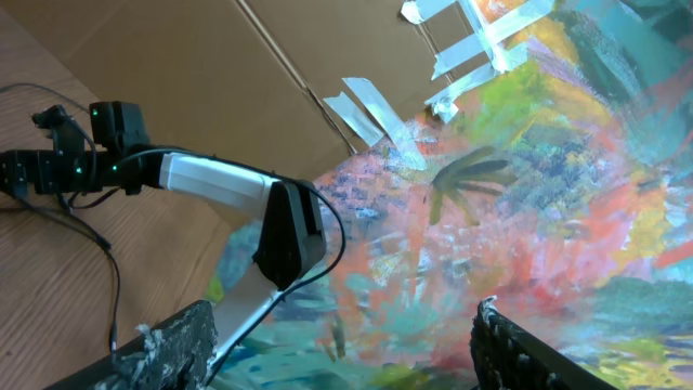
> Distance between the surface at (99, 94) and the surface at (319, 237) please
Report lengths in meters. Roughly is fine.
0.75
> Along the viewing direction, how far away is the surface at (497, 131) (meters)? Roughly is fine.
0.94
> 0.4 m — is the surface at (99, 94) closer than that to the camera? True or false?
false
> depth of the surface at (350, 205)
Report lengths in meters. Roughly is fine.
1.04
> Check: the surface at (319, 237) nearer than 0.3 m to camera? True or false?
false
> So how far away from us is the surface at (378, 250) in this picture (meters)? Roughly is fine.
1.12
